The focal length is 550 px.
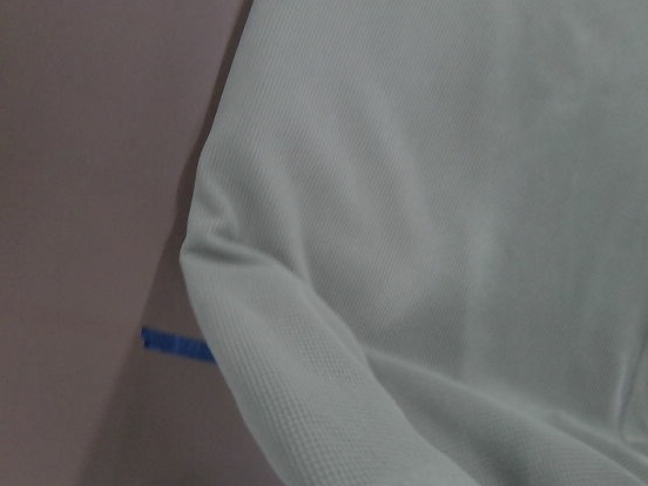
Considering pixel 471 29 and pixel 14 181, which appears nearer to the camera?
pixel 14 181

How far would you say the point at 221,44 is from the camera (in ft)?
0.910

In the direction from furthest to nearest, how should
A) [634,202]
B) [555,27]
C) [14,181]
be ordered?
[634,202]
[555,27]
[14,181]

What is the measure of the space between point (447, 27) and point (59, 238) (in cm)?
23.3

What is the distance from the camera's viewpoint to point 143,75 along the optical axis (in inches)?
10.65

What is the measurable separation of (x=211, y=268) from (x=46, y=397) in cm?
11.1

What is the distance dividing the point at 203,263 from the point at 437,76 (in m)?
0.162

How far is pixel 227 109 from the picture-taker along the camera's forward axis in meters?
0.277

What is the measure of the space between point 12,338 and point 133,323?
57 mm

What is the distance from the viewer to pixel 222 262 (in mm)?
259

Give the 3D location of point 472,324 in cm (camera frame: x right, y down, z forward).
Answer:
(8.7, 4.8, 31.8)

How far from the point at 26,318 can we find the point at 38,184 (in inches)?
2.60

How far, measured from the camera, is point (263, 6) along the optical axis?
28.1 centimetres

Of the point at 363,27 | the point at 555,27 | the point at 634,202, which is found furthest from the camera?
the point at 634,202

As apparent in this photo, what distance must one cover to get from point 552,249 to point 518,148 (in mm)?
64

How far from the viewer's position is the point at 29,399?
0.269m

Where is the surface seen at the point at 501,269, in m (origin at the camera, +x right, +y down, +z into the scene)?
(0.105, 0.016, 0.322)

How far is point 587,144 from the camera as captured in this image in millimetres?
330

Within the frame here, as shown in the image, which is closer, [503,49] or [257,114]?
[257,114]

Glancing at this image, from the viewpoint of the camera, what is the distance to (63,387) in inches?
10.74

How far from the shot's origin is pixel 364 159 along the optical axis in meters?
0.295

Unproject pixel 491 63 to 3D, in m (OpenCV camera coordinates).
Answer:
(0.094, -0.101, 0.310)

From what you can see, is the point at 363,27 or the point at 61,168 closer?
the point at 61,168
